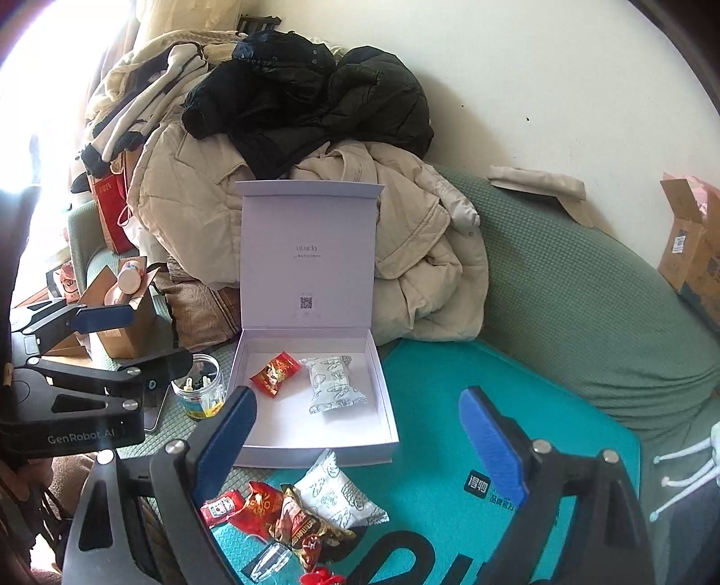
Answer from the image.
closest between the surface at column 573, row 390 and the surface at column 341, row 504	the surface at column 341, row 504
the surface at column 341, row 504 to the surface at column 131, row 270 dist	51 centimetres
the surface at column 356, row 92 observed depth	47 centimetres
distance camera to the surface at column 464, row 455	35 centimetres
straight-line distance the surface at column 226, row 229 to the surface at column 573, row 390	77 centimetres
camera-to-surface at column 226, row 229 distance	41 centimetres
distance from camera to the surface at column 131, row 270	38 centimetres
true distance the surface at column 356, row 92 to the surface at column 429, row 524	78 centimetres
